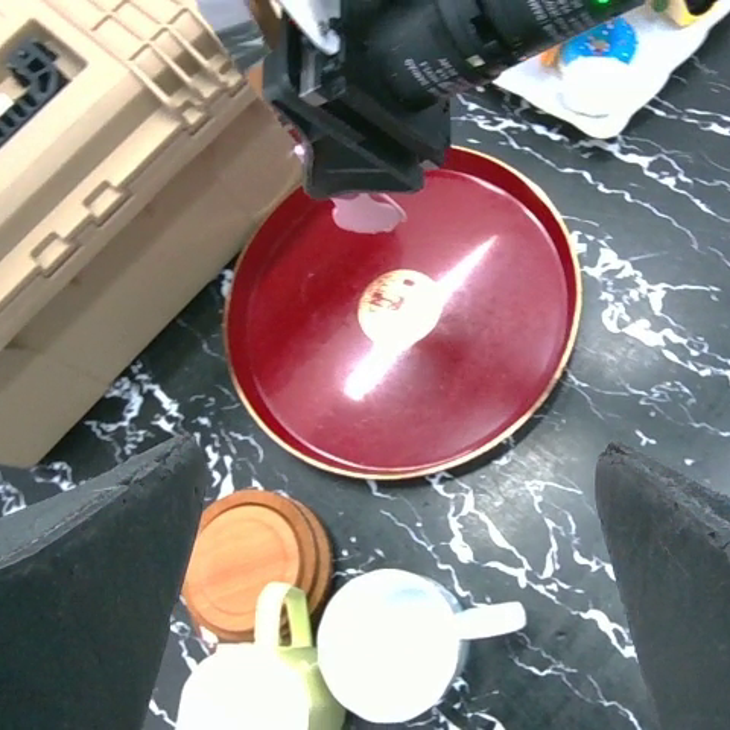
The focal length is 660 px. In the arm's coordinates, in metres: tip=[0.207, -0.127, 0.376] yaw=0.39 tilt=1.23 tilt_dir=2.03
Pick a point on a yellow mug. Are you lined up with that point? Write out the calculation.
Yellow mug: at (256, 688)
Going straight down, the gripper lands at: (497, 558)
Error right in the picture ≈ -0.136 m
Error up in the picture ≈ -0.079 m
Picture right, in the arm's axes = (cos(yaw), sin(yaw)) = (cos(0.39), sin(0.39)) = (0.925, 0.380)
Picture up, in the arm's axes = (-sin(yaw), cos(yaw)) = (-0.380, 0.925)
Move = error right * picture right + error up * picture up = -0.136 * (0.925, 0.380) + (-0.079) * (-0.380, 0.925) = (-0.096, -0.125) m
New position = tip + move = (0.207, -0.127) + (-0.096, -0.125) = (0.111, -0.252) m
Distance to move = sqrt((-0.096)^2 + (-0.125)^2) = 0.158 m
Lined up (within 0.02 m)? 0.158 >= 0.02, so no
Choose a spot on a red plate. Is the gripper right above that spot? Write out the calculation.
Red plate: at (403, 327)
Going straight down, the gripper lands at: (497, 558)
Error right in the picture ≈ -0.069 m
Error up in the picture ≈ 0.190 m
Picture right, in the arm's axes = (cos(yaw), sin(yaw)) = (cos(0.39), sin(0.39)) = (0.925, 0.380)
Picture up, in the arm's axes = (-sin(yaw), cos(yaw)) = (-0.380, 0.925)
Move = error right * picture right + error up * picture up = -0.069 * (0.925, 0.380) + 0.190 * (-0.380, 0.925) = (-0.136, 0.150) m
New position = tip + move = (0.207, -0.127) + (-0.136, 0.150) = (0.071, 0.023) m
Distance to move = sqrt((-0.136)^2 + 0.150^2) = 0.202 m
Lined up (within 0.02 m)? 0.202 >= 0.02, so no
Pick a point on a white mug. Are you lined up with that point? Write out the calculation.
White mug: at (394, 634)
Going straight down, the gripper lands at: (497, 558)
Error right in the picture ≈ -0.058 m
Error up in the picture ≈ -0.050 m
Picture right, in the arm's axes = (cos(yaw), sin(yaw)) = (cos(0.39), sin(0.39)) = (0.925, 0.380)
Picture up, in the arm's axes = (-sin(yaw), cos(yaw)) = (-0.380, 0.925)
Move = error right * picture right + error up * picture up = -0.058 * (0.925, 0.380) + (-0.050) * (-0.380, 0.925) = (-0.035, -0.068) m
New position = tip + move = (0.207, -0.127) + (-0.035, -0.068) = (0.172, -0.195) m
Distance to move = sqrt((-0.035)^2 + (-0.068)^2) = 0.076 m
Lined up (within 0.02 m)? 0.076 >= 0.02, so no
